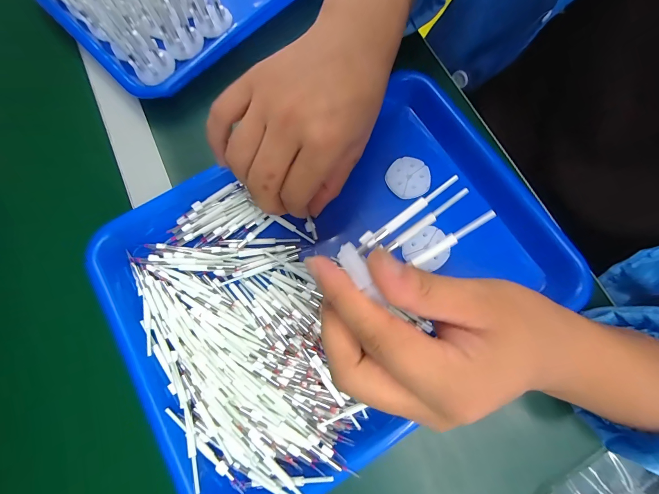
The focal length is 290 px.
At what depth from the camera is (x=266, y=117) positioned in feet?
0.611

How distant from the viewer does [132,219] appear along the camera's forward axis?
239mm

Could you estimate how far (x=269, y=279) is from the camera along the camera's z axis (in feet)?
0.792

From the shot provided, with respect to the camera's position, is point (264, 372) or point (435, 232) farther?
point (435, 232)

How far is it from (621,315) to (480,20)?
0.273 meters

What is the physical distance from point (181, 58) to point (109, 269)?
8.75 inches

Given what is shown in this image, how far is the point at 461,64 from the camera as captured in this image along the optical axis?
319mm

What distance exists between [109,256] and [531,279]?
347 millimetres

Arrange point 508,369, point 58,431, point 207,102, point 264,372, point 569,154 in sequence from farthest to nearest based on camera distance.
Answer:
point 58,431
point 207,102
point 569,154
point 264,372
point 508,369

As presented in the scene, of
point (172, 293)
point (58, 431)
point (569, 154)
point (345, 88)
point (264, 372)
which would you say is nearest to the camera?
point (345, 88)

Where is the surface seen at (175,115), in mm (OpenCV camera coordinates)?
(-158, -136, 302)

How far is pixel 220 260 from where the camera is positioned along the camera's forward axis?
0.797 ft

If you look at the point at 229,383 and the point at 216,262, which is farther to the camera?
the point at 216,262

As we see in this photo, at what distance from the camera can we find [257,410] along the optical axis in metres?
0.203

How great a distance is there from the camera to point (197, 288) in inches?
9.31

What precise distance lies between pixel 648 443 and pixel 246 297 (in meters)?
0.267

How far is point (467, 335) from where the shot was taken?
0.136 meters

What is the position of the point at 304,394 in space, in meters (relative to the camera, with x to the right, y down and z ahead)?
(-0.018, 0.105, 0.208)

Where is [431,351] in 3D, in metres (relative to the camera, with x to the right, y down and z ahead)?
(0.043, 0.044, 0.125)

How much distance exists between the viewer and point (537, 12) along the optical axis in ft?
0.783

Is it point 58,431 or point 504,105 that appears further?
point 58,431

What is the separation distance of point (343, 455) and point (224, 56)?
37.7 centimetres

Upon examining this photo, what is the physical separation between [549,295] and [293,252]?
20.8cm
